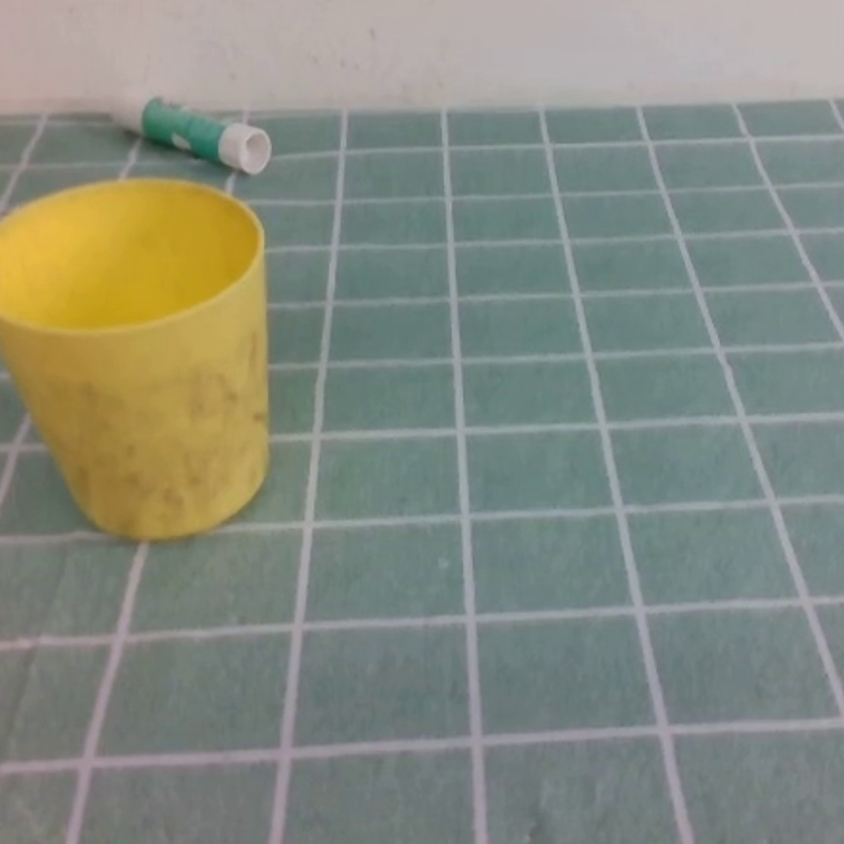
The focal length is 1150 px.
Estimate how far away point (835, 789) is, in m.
0.295
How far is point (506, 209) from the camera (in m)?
0.524
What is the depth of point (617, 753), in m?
0.301
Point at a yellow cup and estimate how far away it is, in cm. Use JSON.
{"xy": [129, 364], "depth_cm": 29.9}
